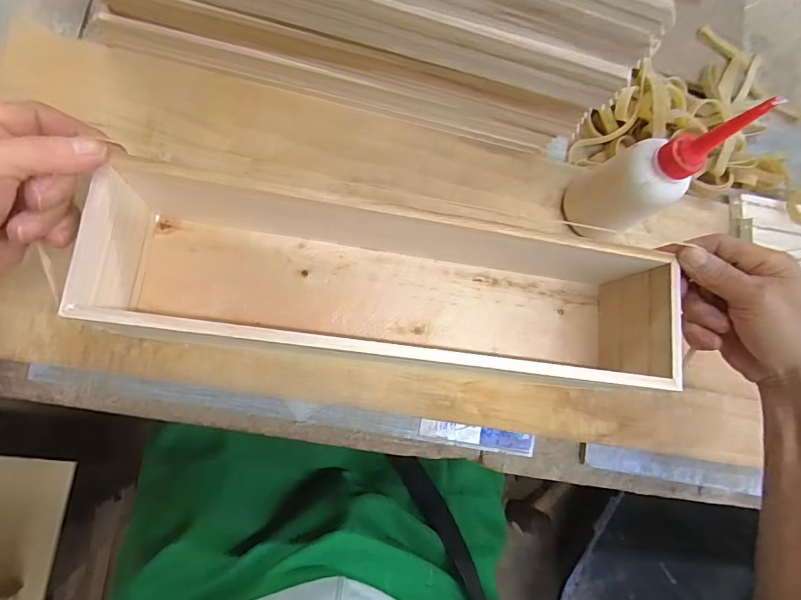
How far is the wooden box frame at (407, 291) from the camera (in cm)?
33.5
